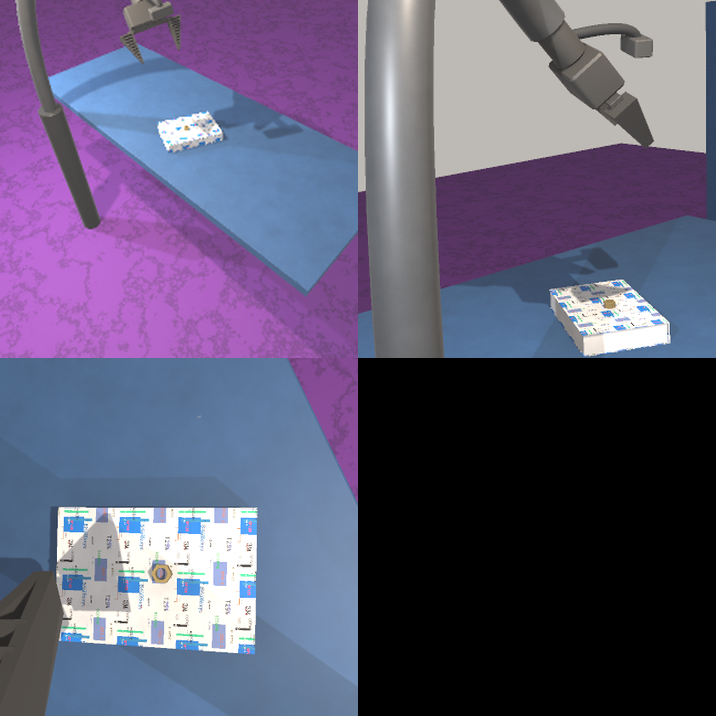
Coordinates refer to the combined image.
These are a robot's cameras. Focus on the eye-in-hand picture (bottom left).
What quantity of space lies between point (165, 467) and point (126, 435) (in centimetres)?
5.4

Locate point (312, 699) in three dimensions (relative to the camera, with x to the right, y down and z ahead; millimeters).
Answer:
(124, 151, 391)

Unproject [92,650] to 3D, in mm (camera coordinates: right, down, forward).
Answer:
(-90, 118, 422)

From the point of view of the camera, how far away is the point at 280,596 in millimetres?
397

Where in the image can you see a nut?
(155, 576)

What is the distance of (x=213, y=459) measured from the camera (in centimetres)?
40.9

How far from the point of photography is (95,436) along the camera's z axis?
42.7cm

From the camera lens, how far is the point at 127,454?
421 millimetres

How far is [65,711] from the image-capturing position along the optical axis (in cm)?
42.4

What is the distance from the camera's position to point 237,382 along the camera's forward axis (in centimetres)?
40.7

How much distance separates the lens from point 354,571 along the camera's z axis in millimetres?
389

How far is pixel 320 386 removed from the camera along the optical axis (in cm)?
107.4

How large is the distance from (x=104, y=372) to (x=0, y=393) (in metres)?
0.119

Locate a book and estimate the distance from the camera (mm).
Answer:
[128, 590], 385 mm

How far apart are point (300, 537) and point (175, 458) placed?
0.469ft
